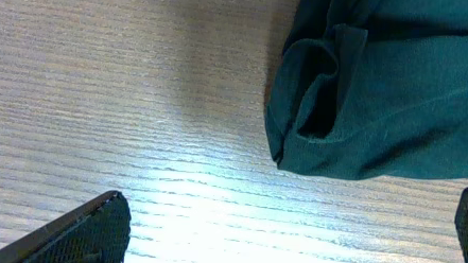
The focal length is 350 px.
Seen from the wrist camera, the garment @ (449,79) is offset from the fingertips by 10.5 centimeters to the right.
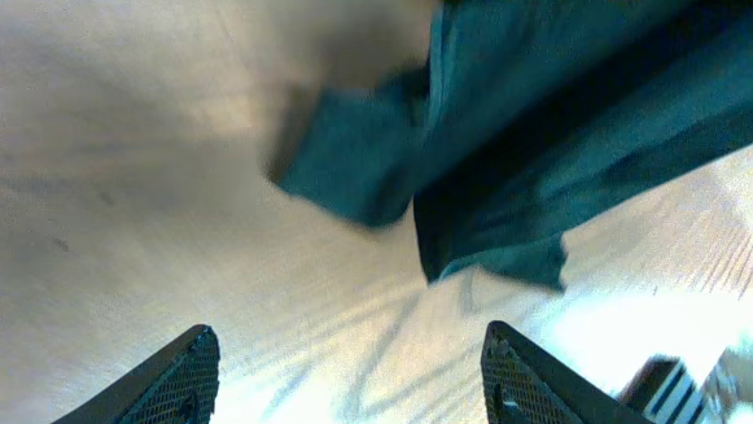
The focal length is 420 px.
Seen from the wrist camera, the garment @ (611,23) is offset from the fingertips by 12.4 centimeters to the right.
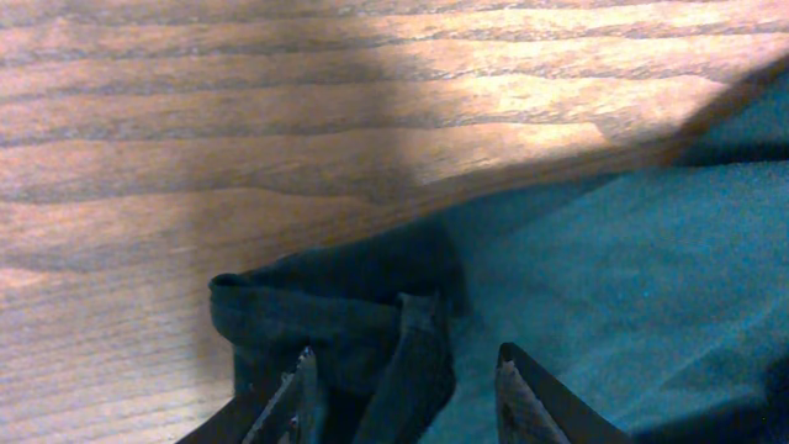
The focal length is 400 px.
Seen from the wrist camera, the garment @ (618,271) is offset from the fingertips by 6.9 centimeters to the right.
